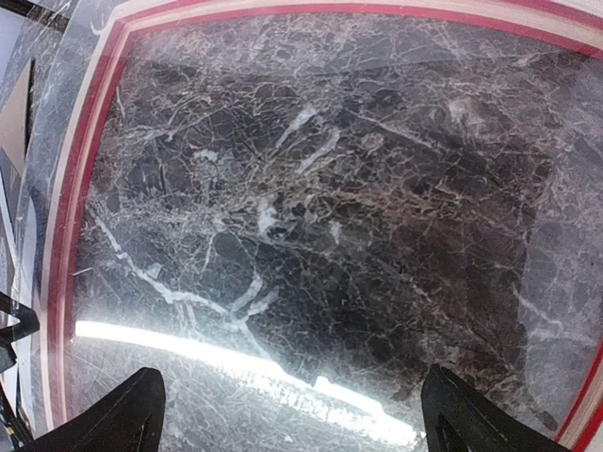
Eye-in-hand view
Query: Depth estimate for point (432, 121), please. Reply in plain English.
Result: In camera coordinates, point (432, 121) has a depth of 11 cm.
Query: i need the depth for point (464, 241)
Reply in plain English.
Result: Relative to the camera, point (464, 241) sits at a depth of 10 cm.
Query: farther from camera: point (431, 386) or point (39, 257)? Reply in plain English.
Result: Seen from the camera, of point (431, 386) and point (39, 257) the further one is point (39, 257).
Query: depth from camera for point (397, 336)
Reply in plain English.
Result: The camera sees point (397, 336) at a depth of 11 cm.
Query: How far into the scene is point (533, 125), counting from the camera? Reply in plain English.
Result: Point (533, 125) sits 9 cm from the camera.
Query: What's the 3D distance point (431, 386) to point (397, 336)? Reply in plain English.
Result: A straight line from point (431, 386) to point (397, 336) would be 2 cm long.
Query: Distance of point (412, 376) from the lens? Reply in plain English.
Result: Seen from the camera, point (412, 376) lies at a depth of 11 cm.
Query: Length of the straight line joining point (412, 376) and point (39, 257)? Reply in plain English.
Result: The actual distance between point (412, 376) and point (39, 257) is close to 30 cm.
